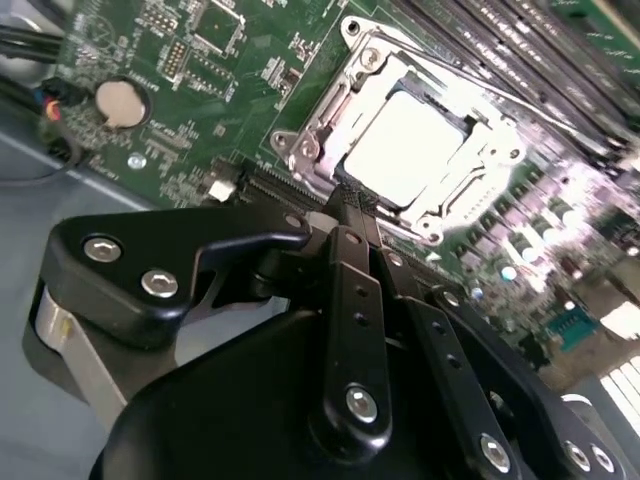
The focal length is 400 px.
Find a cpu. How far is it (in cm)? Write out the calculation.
Location: (405, 150)
Edges: (374, 190), (434, 109)
Size in pixels = √((434 - 374)² + (190 - 109)²) = 101 px
True size ≈ 4.4 cm
Distance = focal length · true size / size in pixels = 400 · 4.4 / 101 = 17.4 cm
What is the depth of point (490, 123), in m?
0.175
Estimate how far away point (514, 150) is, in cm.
18.5
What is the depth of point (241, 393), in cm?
6.3
